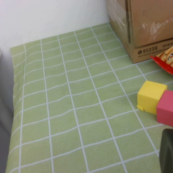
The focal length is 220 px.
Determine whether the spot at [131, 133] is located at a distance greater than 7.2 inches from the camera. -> Yes
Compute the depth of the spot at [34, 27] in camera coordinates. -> Somewhere near 24.0 inches.
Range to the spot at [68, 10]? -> That's 23.4 inches.
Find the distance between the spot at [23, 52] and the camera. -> Close to 23.7 inches.
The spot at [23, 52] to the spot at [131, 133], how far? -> Estimated: 15.8 inches.
